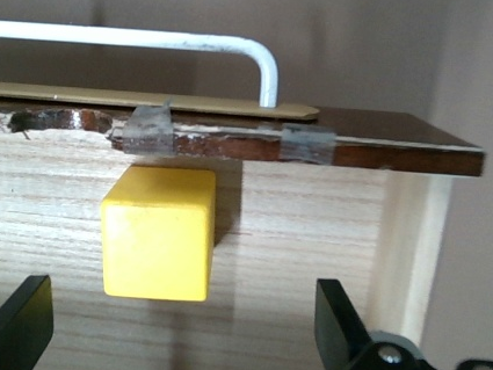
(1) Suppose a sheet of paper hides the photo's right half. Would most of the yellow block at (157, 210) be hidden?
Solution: no
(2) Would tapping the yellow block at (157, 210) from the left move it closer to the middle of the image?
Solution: yes
